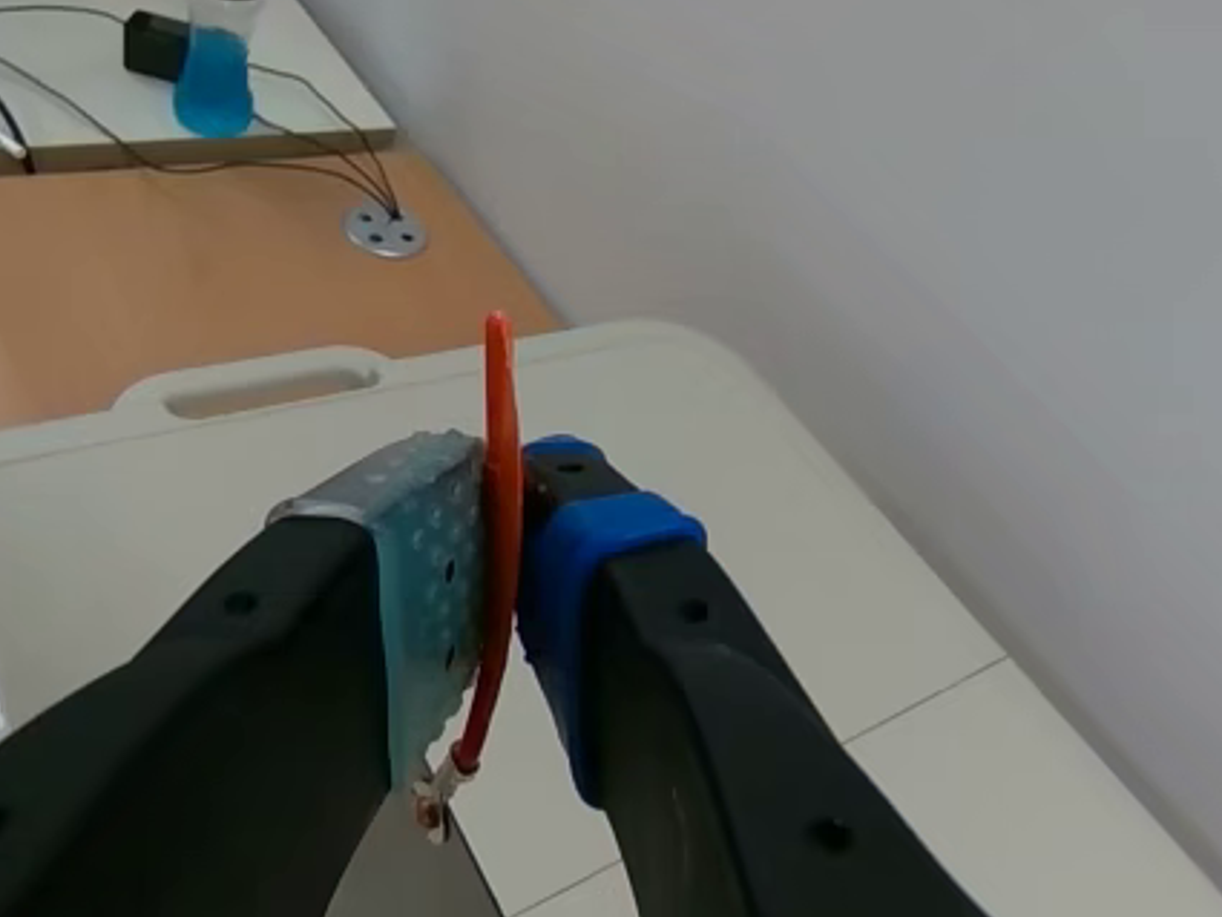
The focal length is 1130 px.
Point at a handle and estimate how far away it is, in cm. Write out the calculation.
Position in the image: (219, 389)
Edges: (113, 408), (388, 362)
Size in the image = √((388 - 113)² + (408 - 362)²) = 279 px
True size ≈ 13.3 cm
Distance = focal length × true size / size in the image = 1130 × 13.3 / 279 = 53.9 cm
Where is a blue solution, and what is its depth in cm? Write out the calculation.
Position in the image: (211, 102)
Edges: (214, 30), (214, 136)
Size in the image = 136 - 30 = 106 px
True size ≈ 9.1 cm
Distance = focal length × true size / size in the image = 1130 × 9.1 / 106 = 97.0 cm
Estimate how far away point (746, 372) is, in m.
0.653
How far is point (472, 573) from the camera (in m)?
0.122
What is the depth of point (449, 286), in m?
0.985
